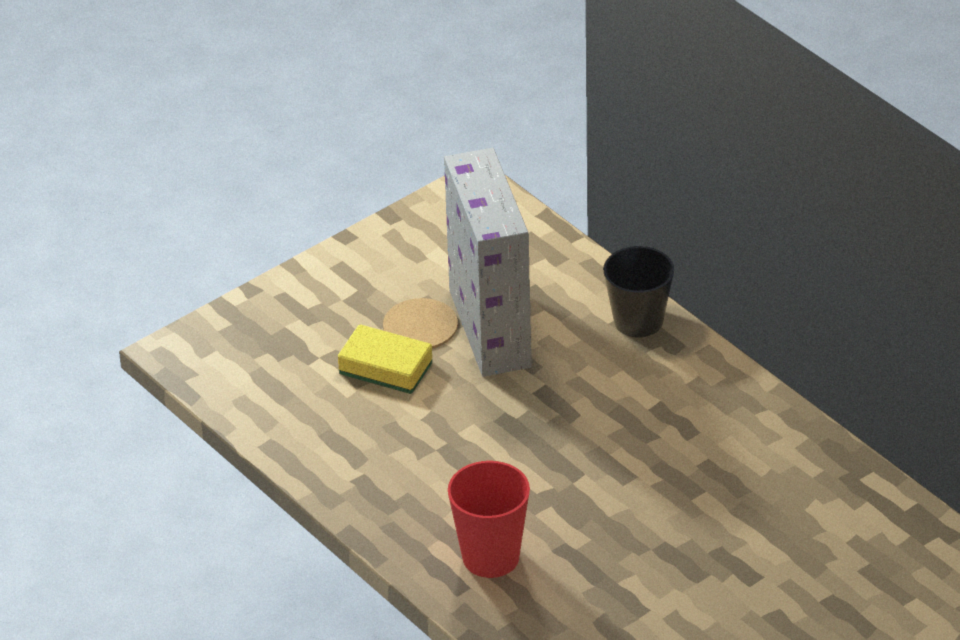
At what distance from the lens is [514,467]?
4053mm

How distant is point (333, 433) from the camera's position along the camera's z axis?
425.0 centimetres

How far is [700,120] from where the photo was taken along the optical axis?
4525 millimetres

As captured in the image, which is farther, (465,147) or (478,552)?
(465,147)

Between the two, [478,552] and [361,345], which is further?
[361,345]

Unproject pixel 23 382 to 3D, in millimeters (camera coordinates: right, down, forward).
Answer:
(-642, 88, 5352)

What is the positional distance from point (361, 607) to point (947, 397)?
3.220ft

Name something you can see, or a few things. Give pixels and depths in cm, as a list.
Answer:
- coaster (422, 321): 438.1 cm
- box (488, 261): 420.2 cm

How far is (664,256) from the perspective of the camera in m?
4.34

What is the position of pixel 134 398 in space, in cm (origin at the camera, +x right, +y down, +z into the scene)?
(-48.3, 11.0, 532.2)

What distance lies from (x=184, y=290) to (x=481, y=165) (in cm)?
129.3

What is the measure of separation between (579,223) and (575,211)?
0.03 m

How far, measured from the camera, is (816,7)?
5958 mm

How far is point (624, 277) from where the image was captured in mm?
4371

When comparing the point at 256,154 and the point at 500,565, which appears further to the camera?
the point at 256,154

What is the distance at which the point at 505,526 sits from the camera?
4014 millimetres

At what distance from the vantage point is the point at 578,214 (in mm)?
5596

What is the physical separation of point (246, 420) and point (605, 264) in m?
0.45
